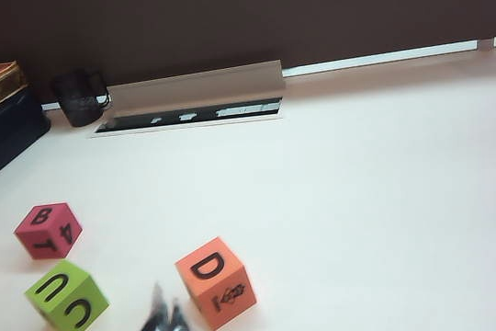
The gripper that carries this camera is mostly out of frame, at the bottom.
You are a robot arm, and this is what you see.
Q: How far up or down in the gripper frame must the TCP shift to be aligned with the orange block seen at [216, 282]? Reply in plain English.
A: Move the gripper 20.5 centimeters down.
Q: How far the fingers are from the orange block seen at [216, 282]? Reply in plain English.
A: It measures 28.0 centimeters.
